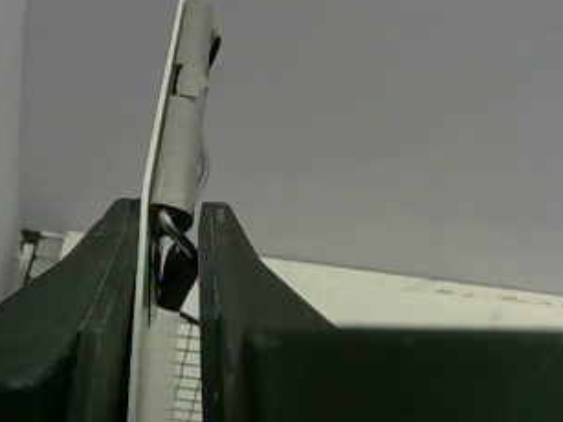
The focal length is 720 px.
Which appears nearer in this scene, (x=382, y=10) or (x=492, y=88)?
(x=382, y=10)

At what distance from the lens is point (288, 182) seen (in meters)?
0.727

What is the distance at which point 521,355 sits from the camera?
37 mm

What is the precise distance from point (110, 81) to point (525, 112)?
38.7 centimetres

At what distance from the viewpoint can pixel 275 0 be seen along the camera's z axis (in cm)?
59.9

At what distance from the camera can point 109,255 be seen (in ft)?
0.360

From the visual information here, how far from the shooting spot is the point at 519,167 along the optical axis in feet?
2.408

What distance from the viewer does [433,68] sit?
2.142 feet

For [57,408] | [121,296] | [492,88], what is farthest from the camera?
[492,88]

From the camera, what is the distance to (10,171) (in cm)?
65.1

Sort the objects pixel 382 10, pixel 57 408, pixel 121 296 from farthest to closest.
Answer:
pixel 382 10
pixel 121 296
pixel 57 408

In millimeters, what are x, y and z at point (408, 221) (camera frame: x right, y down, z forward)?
(130, 9, 771)

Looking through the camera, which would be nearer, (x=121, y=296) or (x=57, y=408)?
(x=57, y=408)

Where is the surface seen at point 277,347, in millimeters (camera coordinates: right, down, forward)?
(0, 7, 36)

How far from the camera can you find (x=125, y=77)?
63.8 centimetres

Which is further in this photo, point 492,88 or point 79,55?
point 492,88

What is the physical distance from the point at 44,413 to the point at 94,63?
23.85 inches

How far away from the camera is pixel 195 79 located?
16.1cm

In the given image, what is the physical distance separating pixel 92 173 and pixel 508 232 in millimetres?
438

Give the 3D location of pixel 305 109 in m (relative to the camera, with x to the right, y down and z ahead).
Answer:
(0.022, -0.096, 0.672)

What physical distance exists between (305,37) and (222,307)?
0.559 meters

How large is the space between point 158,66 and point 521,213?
1.326ft

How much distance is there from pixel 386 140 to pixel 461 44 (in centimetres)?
11.5
